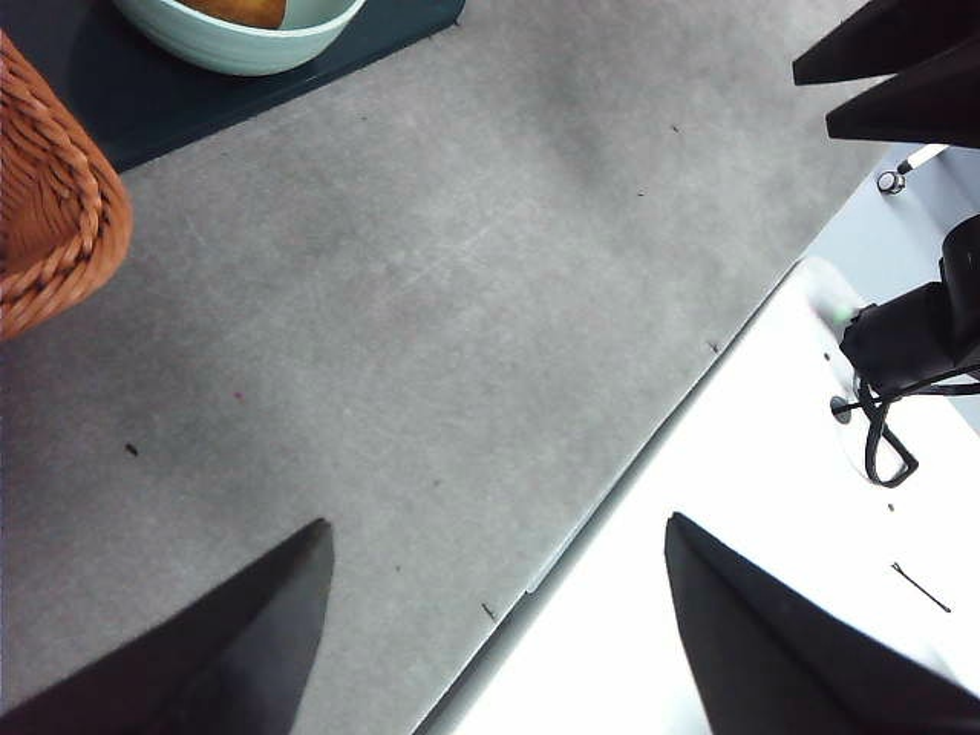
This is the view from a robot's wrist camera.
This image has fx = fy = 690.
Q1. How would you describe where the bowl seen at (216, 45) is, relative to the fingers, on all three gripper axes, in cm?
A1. Approximately 11.8 cm left, 9.5 cm up and 20.9 cm forward.

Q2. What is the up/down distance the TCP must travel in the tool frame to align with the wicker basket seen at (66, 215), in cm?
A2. 3.9 cm up.

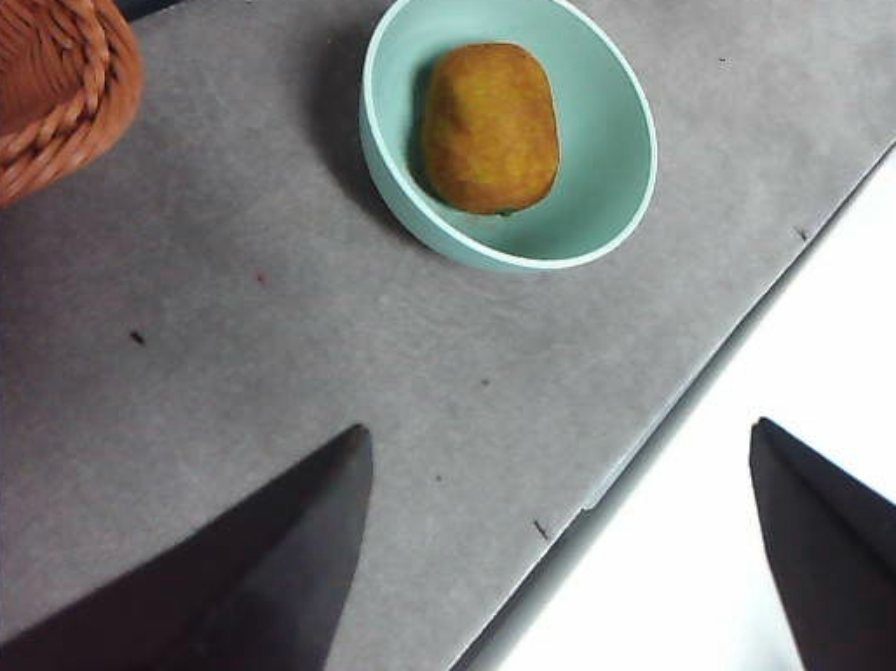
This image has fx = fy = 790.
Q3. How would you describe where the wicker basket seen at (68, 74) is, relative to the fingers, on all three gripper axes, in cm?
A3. Approximately 13.9 cm left, 4.0 cm up and 11.9 cm forward.

